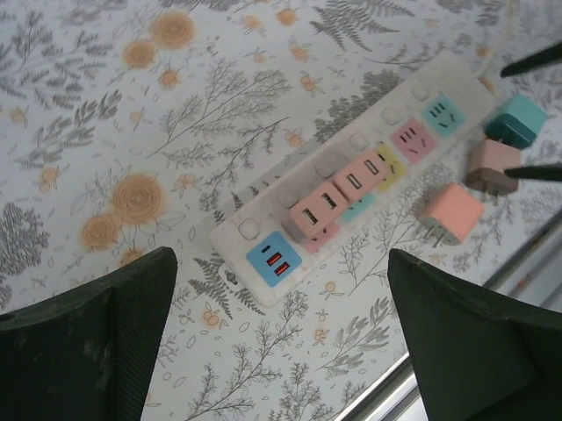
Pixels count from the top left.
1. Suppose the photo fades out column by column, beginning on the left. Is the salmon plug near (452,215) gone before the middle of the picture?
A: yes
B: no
B: no
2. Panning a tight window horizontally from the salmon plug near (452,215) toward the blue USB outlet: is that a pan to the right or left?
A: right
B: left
B: left
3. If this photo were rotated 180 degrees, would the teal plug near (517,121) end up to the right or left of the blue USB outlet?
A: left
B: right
A: left
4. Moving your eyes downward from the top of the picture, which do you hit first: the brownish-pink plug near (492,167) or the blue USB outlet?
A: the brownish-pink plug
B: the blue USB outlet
A: the brownish-pink plug
